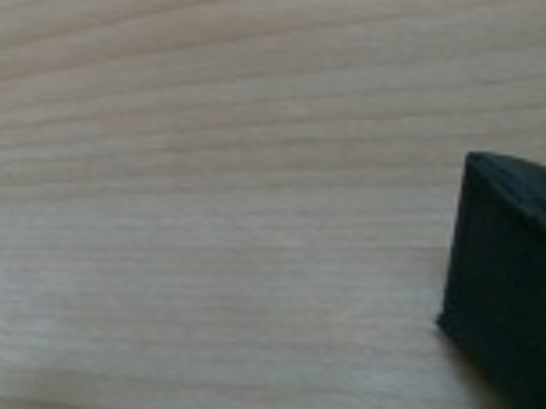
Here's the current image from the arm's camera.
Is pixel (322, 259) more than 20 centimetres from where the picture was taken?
Nope
